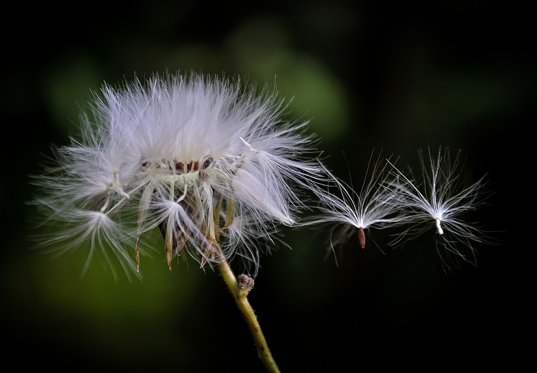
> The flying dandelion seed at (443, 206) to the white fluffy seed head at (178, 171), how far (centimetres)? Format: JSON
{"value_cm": 3.1}
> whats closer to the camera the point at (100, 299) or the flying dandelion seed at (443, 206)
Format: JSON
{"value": "flying dandelion seed at (443, 206)"}
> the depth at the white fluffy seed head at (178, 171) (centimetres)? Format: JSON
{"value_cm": 7.1}
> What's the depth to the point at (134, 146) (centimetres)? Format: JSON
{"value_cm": 7.1}
